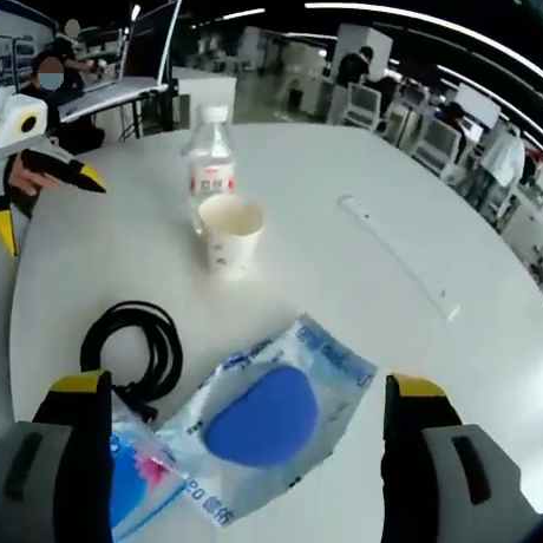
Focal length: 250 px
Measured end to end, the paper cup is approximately 9.5cm.
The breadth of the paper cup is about 5.9cm.
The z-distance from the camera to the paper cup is 28.7cm.
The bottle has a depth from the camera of 25.2cm.
